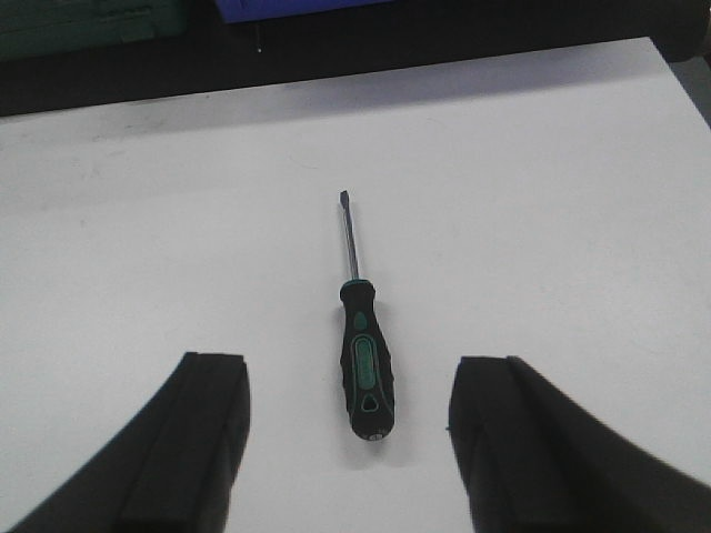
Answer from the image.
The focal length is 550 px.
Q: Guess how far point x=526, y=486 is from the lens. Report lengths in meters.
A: 0.077 m
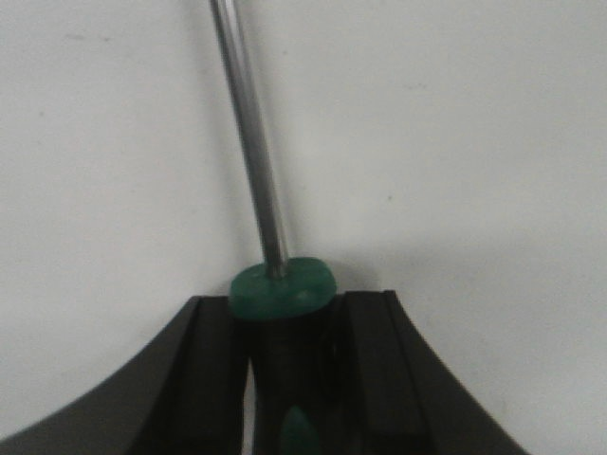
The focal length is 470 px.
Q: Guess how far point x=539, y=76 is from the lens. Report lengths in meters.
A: 0.116 m
